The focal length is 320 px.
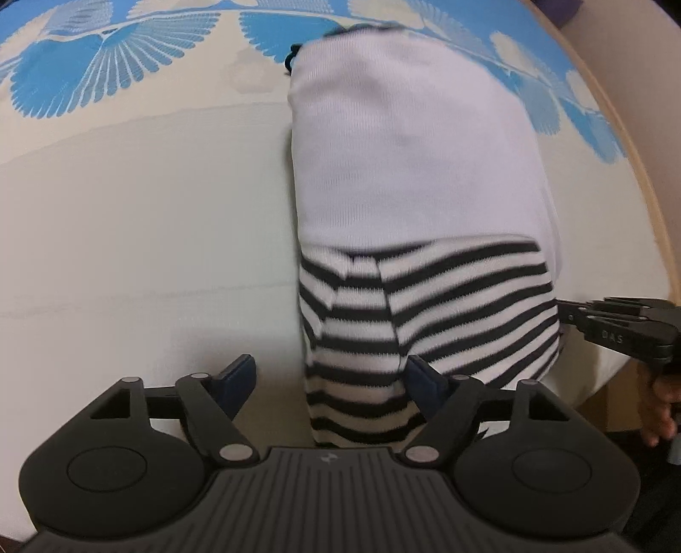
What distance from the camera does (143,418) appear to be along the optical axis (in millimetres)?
66

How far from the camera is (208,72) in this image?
19.4cm

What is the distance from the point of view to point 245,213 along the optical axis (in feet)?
0.591

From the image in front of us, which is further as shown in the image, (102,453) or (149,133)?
(149,133)

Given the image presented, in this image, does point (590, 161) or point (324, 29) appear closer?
point (324, 29)

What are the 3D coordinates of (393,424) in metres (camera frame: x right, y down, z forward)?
(0.030, 0.070, 0.145)

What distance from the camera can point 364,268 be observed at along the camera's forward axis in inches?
5.86

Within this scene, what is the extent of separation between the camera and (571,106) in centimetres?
38.9

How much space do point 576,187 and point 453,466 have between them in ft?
1.385

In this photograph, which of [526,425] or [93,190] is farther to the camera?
[93,190]

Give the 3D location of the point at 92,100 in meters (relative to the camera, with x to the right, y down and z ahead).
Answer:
(-0.188, -0.145, 0.161)

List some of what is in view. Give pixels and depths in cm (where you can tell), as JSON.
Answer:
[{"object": "small garment", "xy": [408, 179], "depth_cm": 15.0}, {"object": "cream sheet", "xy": [141, 221]}]

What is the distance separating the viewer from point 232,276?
170 millimetres

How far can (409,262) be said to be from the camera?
14.9 centimetres

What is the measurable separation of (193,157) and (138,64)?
129 millimetres

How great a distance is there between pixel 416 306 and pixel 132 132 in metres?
0.213

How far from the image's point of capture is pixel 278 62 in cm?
21.5

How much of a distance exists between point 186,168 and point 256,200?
0.051 meters
